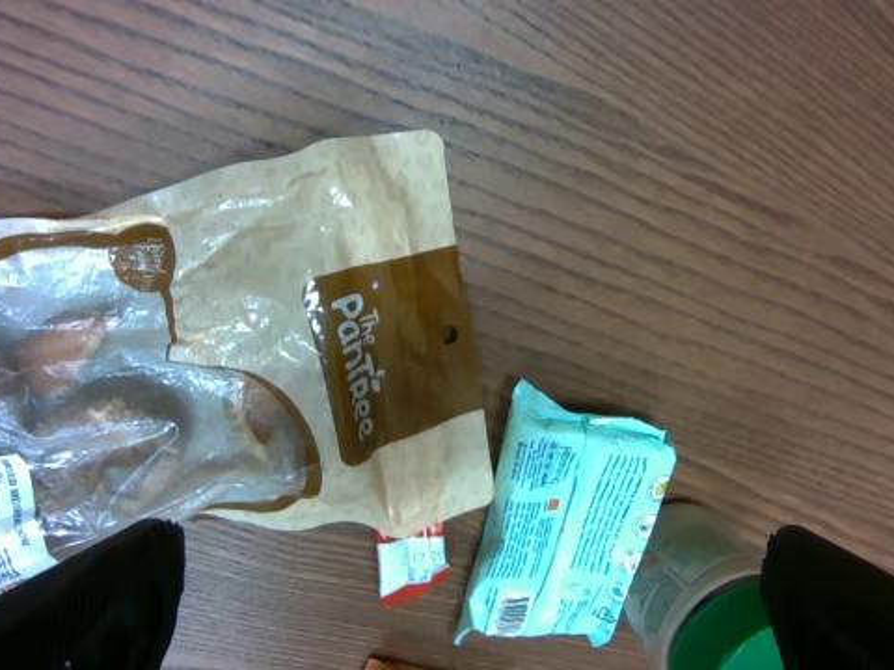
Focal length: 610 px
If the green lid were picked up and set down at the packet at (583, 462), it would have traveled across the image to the left.
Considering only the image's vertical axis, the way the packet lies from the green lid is up.
